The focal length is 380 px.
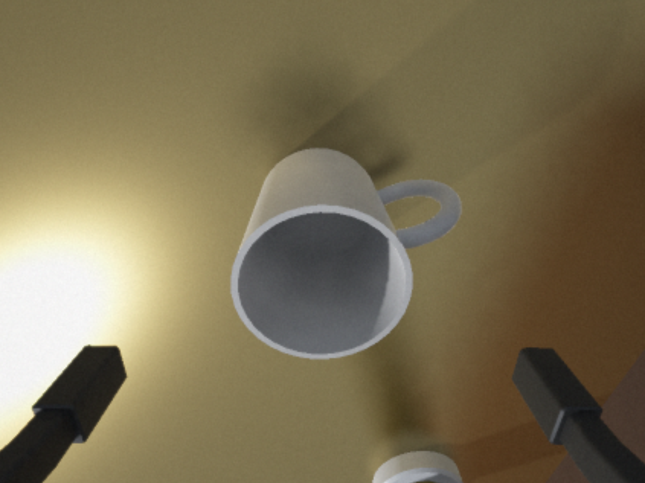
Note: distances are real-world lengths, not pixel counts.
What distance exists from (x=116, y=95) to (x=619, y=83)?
0.301m

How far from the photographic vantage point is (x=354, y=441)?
36.4cm

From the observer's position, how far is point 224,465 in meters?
0.375

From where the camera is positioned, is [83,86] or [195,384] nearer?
[83,86]

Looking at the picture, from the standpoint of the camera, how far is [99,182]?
0.246 meters

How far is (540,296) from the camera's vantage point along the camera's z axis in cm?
29.5

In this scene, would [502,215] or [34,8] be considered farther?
[502,215]

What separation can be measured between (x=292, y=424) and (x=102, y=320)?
0.187m

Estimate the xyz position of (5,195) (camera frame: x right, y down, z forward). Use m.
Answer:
(-0.204, -0.029, 0.249)

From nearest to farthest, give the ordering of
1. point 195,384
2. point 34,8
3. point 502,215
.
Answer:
point 34,8
point 502,215
point 195,384

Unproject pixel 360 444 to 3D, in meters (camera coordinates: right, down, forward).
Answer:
(0.038, 0.198, 0.367)

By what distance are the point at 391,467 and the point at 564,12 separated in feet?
1.288

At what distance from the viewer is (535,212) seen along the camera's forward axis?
0.863ft

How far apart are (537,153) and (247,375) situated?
27.8 cm

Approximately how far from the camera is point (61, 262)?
0.271m

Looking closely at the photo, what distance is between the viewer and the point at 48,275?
0.275 m

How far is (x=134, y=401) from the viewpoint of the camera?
0.333 m
